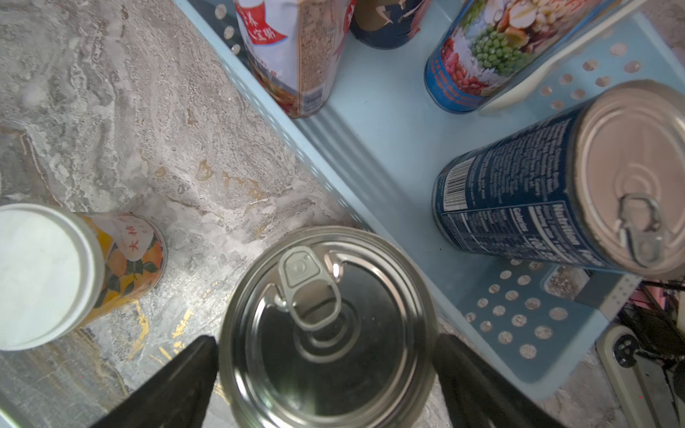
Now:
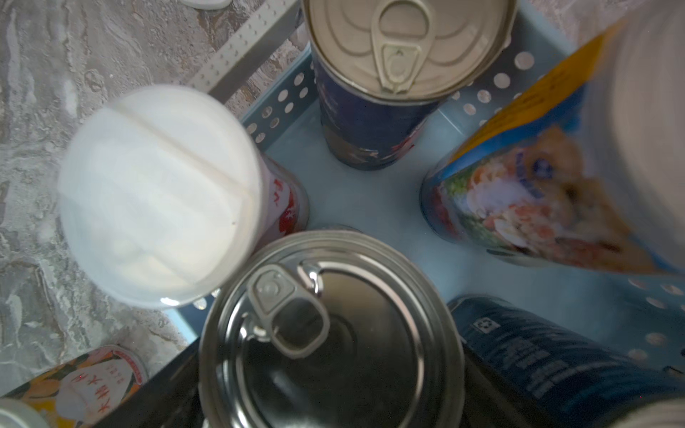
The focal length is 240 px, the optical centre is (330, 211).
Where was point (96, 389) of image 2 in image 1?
[126, 226]
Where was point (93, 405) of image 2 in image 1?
[126, 239]
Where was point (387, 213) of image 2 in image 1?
[399, 87]
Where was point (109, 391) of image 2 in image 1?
[137, 233]
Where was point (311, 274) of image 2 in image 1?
moved
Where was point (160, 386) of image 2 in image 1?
on the gripper
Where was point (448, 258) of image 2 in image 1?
[449, 126]
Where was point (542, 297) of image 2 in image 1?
hidden
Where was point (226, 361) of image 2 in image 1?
moved
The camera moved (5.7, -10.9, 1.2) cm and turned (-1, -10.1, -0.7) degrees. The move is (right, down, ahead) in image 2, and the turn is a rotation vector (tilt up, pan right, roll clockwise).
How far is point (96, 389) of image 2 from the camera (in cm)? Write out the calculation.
Same point in image 1: (126, 226)
Lens distortion: small, but non-square pixels can throw off triangulation
Depth ≈ 16.4 cm
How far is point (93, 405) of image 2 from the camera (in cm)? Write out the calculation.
Same point in image 1: (126, 239)
Lens distortion: small, but non-square pixels can throw off triangulation
Depth ≈ 15.9 cm
